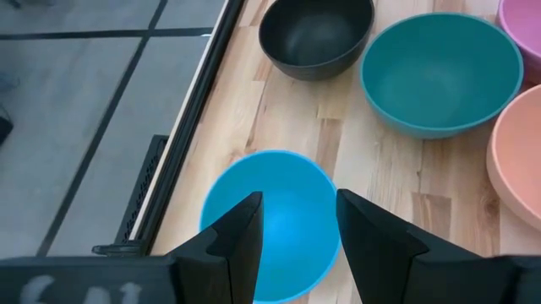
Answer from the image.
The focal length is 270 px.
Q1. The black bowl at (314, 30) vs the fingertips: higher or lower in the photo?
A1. In the photo, the black bowl at (314, 30) appears higher than the fingertips.

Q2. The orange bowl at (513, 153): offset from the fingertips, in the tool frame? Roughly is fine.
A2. You'd move 25 centimetres to the right, 4 centimetres down and 18 centimetres forward.

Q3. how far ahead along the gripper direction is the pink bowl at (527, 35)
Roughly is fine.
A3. 27 centimetres along the approach axis.

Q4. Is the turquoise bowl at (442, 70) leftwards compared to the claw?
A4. Nope

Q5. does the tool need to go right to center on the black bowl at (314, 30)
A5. Yep

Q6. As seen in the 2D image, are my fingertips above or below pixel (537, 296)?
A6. The fingertips appear above pixel (537, 296) in the 2D image.

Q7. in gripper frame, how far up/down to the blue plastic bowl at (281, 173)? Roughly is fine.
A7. The gripper should go 7 centimetres down.

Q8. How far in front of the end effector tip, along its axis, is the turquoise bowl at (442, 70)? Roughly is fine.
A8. About 26 centimetres.

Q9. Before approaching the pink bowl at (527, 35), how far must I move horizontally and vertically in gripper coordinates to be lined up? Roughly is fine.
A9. The alignment correction needed for the pink bowl at (527, 35) in the gripper's frame is 30 centimetres to the right and 8 centimetres up.

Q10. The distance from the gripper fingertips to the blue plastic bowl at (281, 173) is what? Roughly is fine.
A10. 21 centimetres from the fingertips.

